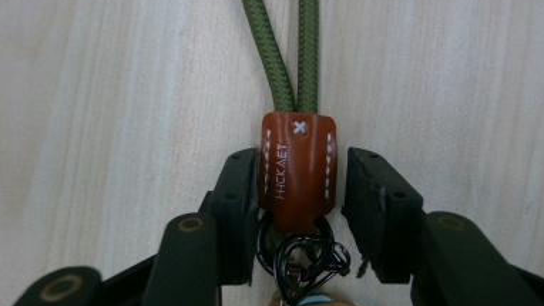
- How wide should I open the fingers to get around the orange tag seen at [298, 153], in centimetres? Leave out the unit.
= 2.1
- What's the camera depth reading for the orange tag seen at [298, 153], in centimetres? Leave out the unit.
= 8.4
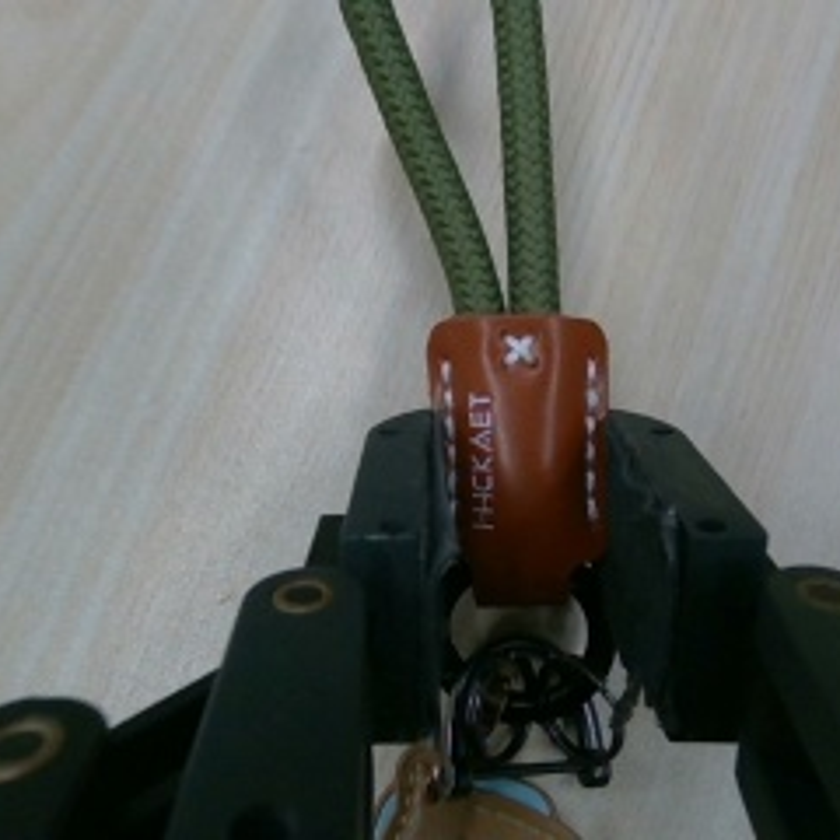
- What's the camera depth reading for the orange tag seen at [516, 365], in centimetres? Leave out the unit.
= 9.6
